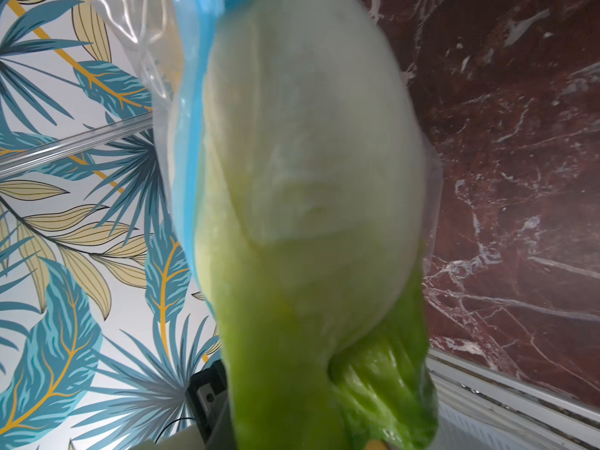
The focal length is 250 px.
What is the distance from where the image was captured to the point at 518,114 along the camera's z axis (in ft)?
0.716

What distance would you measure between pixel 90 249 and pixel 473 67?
2.931ft

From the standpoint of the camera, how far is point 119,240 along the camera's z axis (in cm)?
70.1

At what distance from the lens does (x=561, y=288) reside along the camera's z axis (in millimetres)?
246

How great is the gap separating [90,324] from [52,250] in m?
0.222

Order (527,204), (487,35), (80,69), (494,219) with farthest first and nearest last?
1. (80,69)
2. (494,219)
3. (527,204)
4. (487,35)

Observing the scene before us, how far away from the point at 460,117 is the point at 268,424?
28.1 cm

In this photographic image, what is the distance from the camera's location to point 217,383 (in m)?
0.192

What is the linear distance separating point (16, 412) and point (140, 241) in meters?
0.483

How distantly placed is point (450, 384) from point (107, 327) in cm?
81.3

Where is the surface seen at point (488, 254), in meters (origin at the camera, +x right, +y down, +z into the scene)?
(0.193, 0.028, 0.286)

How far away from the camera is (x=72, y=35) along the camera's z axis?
17.39 inches

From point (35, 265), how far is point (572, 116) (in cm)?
102.1

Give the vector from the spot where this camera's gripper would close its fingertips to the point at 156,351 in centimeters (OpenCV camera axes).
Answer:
(-41.2, 29.6, 60.8)

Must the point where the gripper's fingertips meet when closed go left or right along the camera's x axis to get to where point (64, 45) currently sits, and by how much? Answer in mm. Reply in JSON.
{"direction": "left", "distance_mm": 462}

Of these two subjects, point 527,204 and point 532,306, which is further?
point 532,306

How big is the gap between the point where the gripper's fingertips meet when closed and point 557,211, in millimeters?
256

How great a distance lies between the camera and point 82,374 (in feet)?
2.065

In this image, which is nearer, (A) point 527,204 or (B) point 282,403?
(B) point 282,403

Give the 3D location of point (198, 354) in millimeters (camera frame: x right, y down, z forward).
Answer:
(-312, 367, 745)

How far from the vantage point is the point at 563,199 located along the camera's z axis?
0.219 m

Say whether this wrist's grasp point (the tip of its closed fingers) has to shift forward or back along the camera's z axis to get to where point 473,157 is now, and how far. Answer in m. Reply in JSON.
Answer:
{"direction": "forward", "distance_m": 0.162}

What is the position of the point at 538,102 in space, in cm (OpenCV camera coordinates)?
(17.3, -8.4, 20.5)

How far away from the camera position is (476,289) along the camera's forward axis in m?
0.314

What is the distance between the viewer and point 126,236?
0.710 metres

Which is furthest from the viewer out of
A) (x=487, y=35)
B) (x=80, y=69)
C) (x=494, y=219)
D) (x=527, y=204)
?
(x=80, y=69)

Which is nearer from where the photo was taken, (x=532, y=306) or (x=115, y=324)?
(x=532, y=306)
